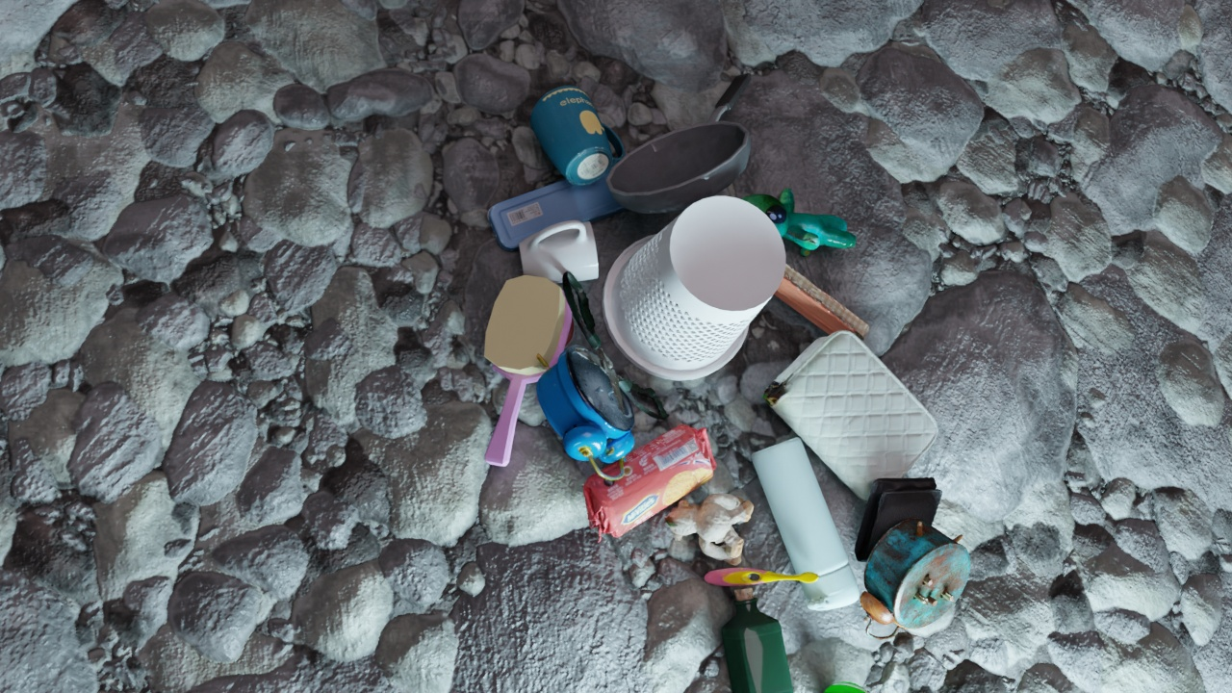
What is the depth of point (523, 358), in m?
1.01
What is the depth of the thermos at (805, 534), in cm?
107.2
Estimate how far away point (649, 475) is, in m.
1.00
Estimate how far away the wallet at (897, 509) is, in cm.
108.9
